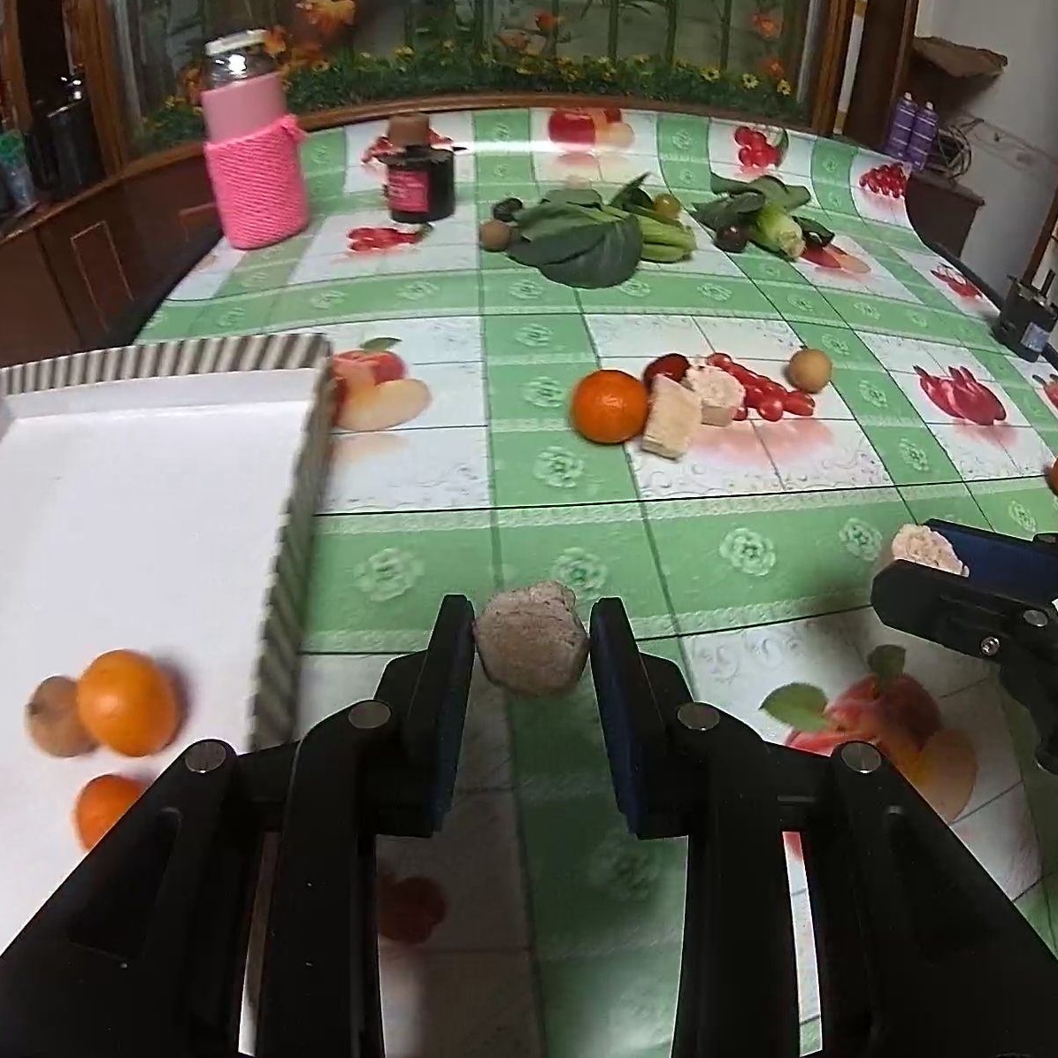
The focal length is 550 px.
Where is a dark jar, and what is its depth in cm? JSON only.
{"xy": [419, 179], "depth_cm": 37.9}
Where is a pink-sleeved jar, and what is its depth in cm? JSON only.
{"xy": [256, 165], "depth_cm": 33.2}
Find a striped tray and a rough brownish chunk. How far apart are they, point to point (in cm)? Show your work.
Striped tray: pixel (289, 528), depth ≈ 16.3 cm
Rough brownish chunk: pixel (532, 647), depth ≈ 11.0 cm
Difference across the image ≈ 8.0 cm
Depth difference = 16.3 - 11.0 = 5.3 cm
Distance = √(difference across the image² + depth difference²) = √(8.0² + 5.3²) = 9.6 cm
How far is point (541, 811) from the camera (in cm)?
13.5
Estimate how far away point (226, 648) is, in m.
0.160
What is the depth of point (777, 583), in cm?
19.1
